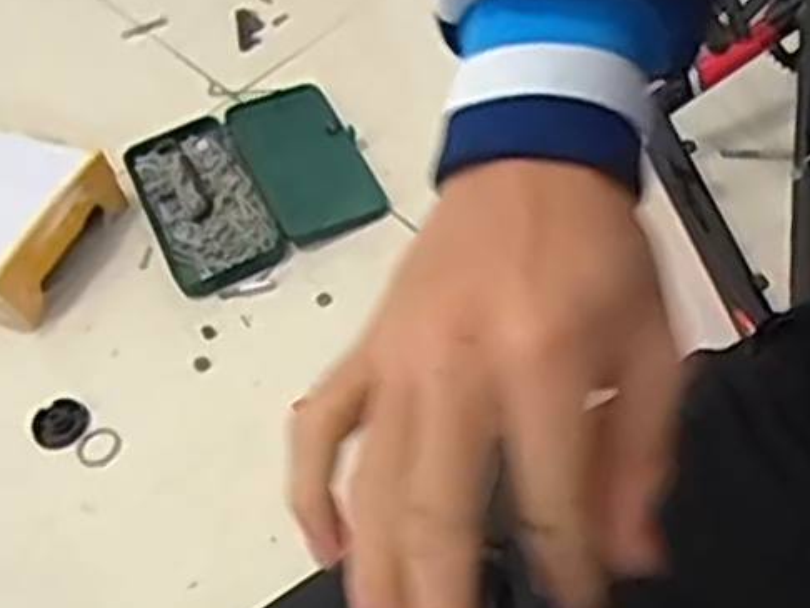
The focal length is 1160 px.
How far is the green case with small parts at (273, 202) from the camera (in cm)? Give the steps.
Endpoints: (150, 226), (355, 137)
Real size ≈ 25.4 cm
Size in pixels = √((355 - 150)² + (226 - 137)²) = 223 px
Distance = focal length × real size / size in pixels = 1160 × 25.4 / 223 = 132.1 cm
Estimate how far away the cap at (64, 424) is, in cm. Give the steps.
Endpoints: (30, 424), (90, 424)
Real size ≈ 6.1 cm
Size in pixels = 90 - 30 = 60 px
Distance = focal length × real size / size in pixels = 1160 × 6.1 / 60 = 117.9 cm
